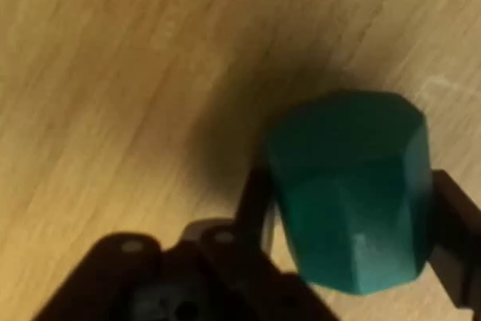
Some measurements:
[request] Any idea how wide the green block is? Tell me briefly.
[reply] About 38 mm, judging by the image.
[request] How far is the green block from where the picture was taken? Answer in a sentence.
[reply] The camera is 133 mm from the green block.
